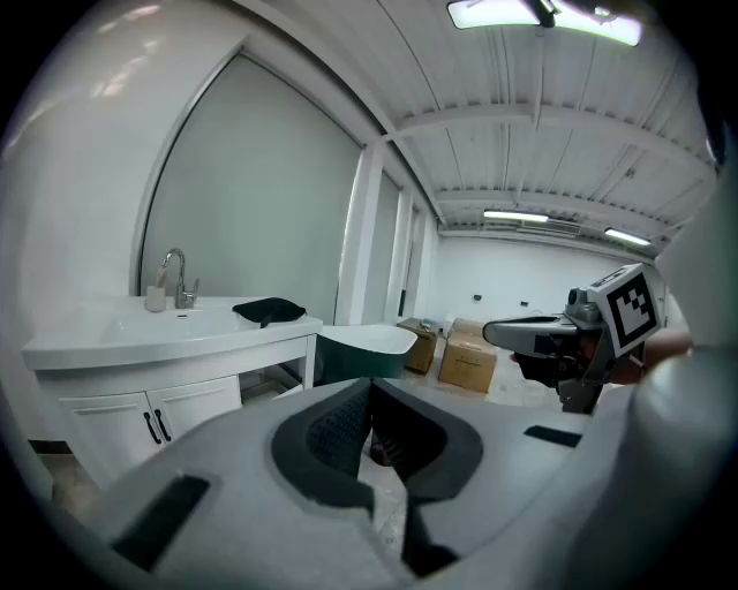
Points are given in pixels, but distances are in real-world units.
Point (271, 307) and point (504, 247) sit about 4795 mm from each other.
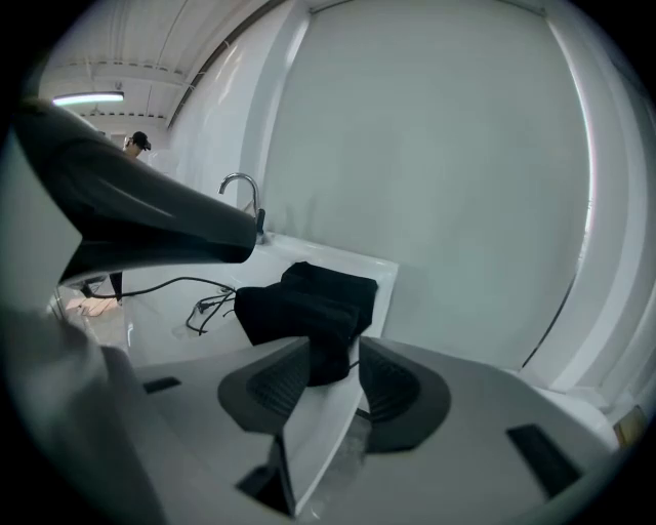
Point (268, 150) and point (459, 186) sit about 880 mm from each other.
